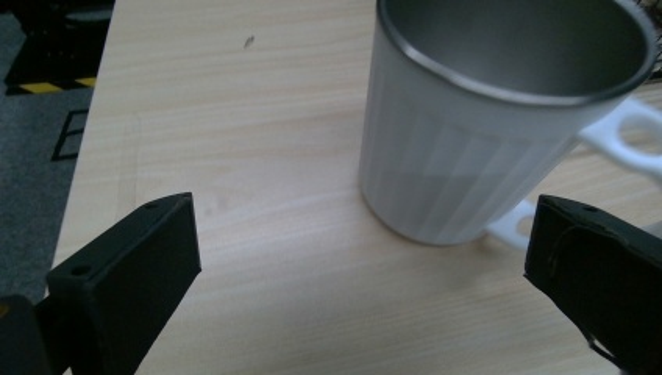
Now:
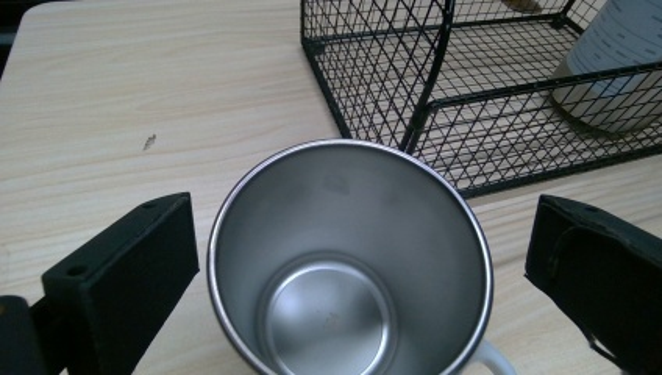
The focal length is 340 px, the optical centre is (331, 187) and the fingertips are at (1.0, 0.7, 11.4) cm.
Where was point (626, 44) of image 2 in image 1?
out of view
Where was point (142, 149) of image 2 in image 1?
[243, 47]
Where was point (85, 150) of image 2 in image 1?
[193, 47]
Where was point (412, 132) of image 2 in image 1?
out of view
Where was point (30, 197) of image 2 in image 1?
[152, 79]
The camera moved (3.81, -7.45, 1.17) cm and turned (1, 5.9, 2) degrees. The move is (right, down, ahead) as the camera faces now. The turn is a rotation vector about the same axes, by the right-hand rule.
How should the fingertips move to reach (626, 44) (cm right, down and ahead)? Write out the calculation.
Match in image 1: out of view, so can't triangulate
Depth ~ 23.5 cm
Right of the camera ~ 20.6 cm
Down from the camera ~ -10.0 cm
From the fingertips = (right, down, depth) - fingertips = (20.6, -10.0, 23.5) - (1.0, 0.7, 11.4) = (19.6, -10.7, 12.1) cm
Is that point where the fingertips would close? no
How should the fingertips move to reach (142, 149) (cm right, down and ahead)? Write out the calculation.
Match in image 1: (243, 47)
Lens distortion: small
Corrected for the turn = (243, 47) rotated by (-1, -5.9, -2) degrees = (200, 53)
Disparity in y = 53 - 149 = -96 px
Pixels from centre = 53 - 187 = -134 px
Depth = (focal length * move down - pixels from centre * move ahead) / disparity = (340 * (-7.45) - (-134) * 1.17) / (-96) = (-2533 - (-156.78)) / (-96) = -2376.22 / (-96) = 24.8 cm
Right of the camera = (x - centre x) * depth / focal length = (142 - 331) * 24.8 / 340 = -13.8 cm
Down from the camera = (y - centre y) * depth / focal length = (149 - 187) * 24.8 / 340 = -2.8 cm
From the fingertips = (right, down, depth) - fingertips = (-13.8, -2.8, 24.8) - (1.0, 0.7, 11.4) = (-14.8, -3.5, 13.4) cm
Is that point where the fingertips would close? no
